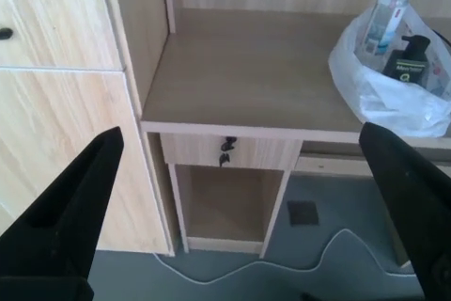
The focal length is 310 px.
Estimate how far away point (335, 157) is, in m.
0.60
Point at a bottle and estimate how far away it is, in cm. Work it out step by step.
Location: (390, 7)
Edges: (373, 10), (400, 22)
Size in the image = sqrt((400 - 373)^2 + (22 - 10)^2) = 30 px
Actual size: about 5.1 cm
Depth = focal length * actual size / size in the image = 310 * 5.1 / 30 = 52.7 cm
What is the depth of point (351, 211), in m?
1.08
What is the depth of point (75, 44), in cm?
43.1
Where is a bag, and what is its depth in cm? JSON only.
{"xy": [404, 106], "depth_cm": 46.8}
